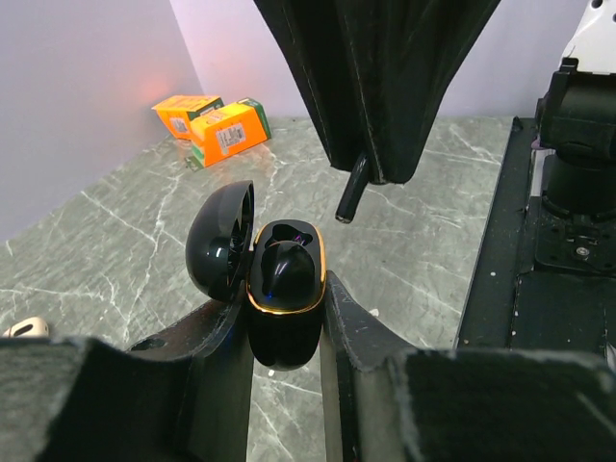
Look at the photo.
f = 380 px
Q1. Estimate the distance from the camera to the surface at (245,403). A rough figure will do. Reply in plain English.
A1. The surface at (245,403) sits about 108 mm away.

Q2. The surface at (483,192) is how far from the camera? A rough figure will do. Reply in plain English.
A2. Around 452 mm.

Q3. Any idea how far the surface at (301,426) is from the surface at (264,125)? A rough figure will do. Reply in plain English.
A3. Around 542 mm.

